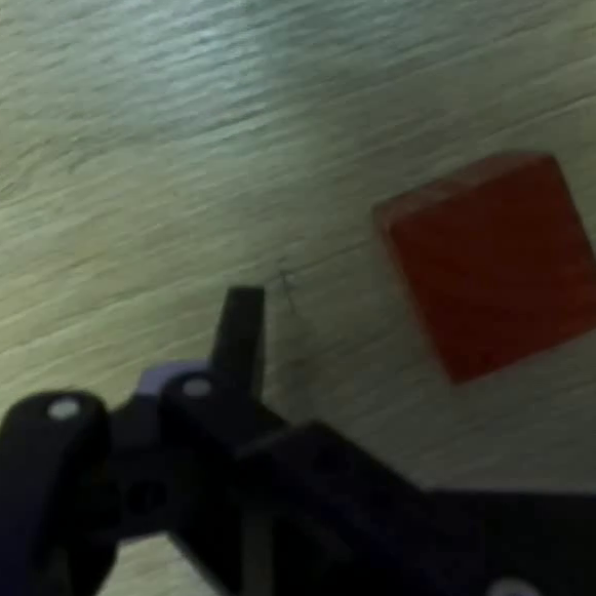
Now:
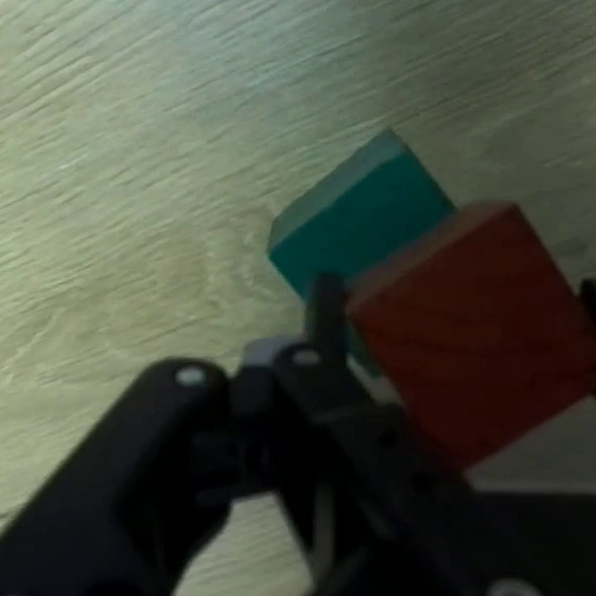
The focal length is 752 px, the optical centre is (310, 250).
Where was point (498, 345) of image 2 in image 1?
moved
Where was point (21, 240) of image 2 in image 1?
out of view
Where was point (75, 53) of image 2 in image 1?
out of view
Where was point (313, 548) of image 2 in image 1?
on the gripper
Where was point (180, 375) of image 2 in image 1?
on the gripper
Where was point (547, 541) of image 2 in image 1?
on the gripper
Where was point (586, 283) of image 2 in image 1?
on the gripper
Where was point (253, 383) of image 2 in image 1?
on the gripper
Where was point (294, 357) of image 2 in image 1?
on the gripper
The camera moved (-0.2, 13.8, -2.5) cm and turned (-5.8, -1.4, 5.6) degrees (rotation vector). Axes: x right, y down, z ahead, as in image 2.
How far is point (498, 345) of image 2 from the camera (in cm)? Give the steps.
In image 1: it moved, so can't triangulate
Depth by eye: about 15.4 cm
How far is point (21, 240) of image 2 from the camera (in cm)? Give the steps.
In image 1: out of view, so can't triangulate
Depth by eye: about 26.0 cm
